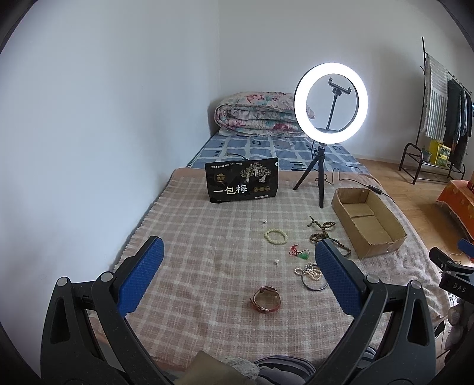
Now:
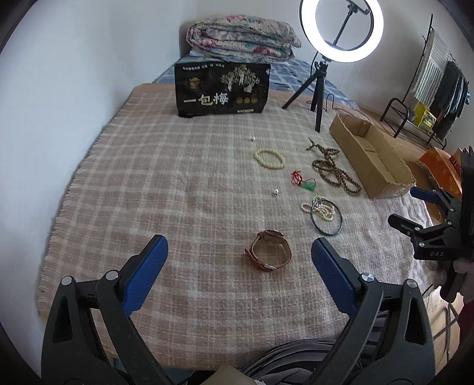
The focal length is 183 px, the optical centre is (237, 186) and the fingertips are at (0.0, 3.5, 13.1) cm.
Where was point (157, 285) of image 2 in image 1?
[188, 316]
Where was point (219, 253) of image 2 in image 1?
[232, 299]
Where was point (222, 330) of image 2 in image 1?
[227, 346]
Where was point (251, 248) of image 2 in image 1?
[253, 297]
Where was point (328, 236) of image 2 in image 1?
[314, 292]
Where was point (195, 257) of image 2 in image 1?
[216, 301]
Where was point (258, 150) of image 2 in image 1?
[268, 230]
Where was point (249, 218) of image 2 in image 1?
[255, 279]
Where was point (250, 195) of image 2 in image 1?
[258, 264]
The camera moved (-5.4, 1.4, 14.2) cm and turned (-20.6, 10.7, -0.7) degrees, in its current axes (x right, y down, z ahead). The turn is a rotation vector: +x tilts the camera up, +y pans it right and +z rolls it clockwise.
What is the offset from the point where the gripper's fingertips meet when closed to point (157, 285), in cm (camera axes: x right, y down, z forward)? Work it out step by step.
Match in image 1: (188, 316)
Lens distortion: too large to triangulate
Depth by eye ≈ 19.8 cm
Right of the camera ≈ -10.5 cm
Down from the camera ≈ 13.0 cm
Offset = (right, down, depth) - fingertips = (-10.5, 13.0, 19.8) - (0.0, 3.5, 13.1) = (-10.5, 9.5, 6.7) cm
Between the fingers? no
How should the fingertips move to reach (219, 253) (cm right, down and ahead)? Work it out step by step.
Match in image 1: (232, 299)
Lens distortion: too large to triangulate
Depth by eye ≈ 23.9 cm
Right of the camera ≈ -2.5 cm
Down from the camera ≈ 9.1 cm
Offset = (right, down, depth) - fingertips = (-2.5, 9.1, 23.9) - (0.0, 3.5, 13.1) = (-2.5, 5.6, 10.8) cm
Between the fingers? no
